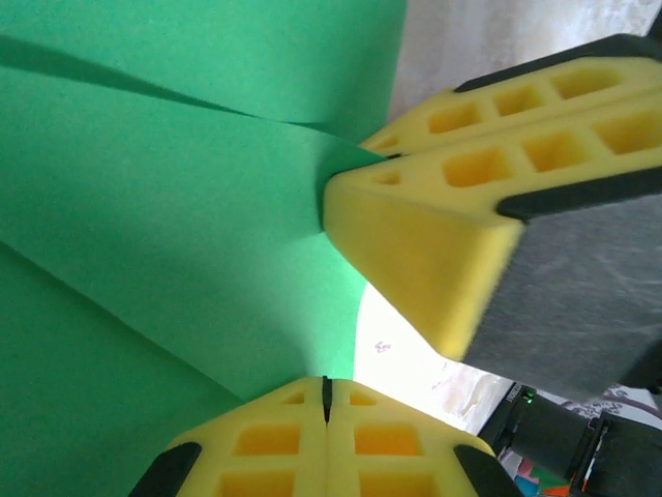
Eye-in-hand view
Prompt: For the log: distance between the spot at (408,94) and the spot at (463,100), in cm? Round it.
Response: About 2 cm.

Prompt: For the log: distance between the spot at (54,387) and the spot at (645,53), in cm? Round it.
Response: About 12 cm.

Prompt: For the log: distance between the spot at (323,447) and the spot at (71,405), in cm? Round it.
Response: About 4 cm.

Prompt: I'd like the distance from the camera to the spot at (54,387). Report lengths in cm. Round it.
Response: I'd say 6 cm.

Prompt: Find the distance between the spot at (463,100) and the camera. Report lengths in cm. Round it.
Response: Its depth is about 9 cm.

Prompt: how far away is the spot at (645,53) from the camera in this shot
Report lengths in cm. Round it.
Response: About 8 cm from the camera.

